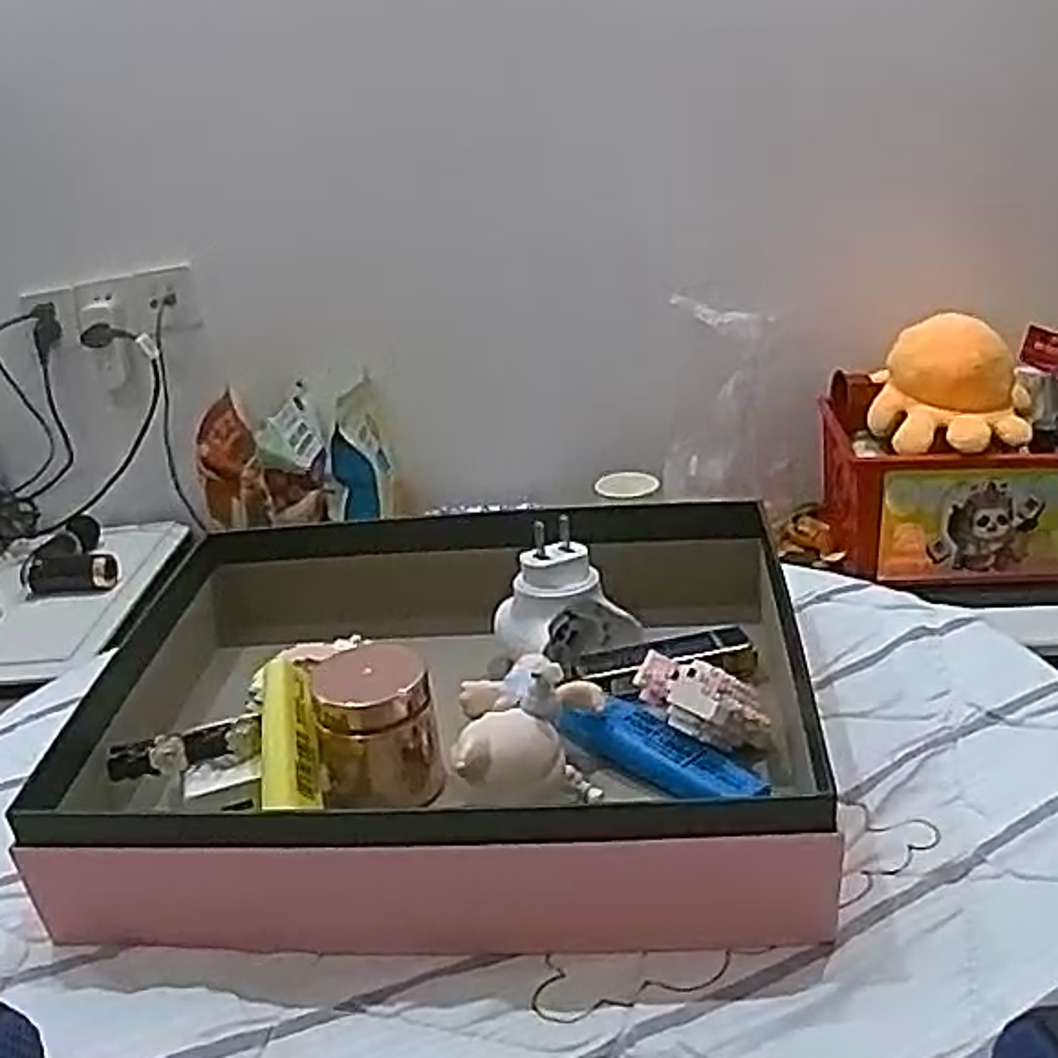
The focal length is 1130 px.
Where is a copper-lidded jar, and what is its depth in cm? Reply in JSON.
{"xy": [372, 692], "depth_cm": 41.5}
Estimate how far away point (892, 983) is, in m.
0.336
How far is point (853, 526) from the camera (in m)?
1.203
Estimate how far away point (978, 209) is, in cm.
119.1
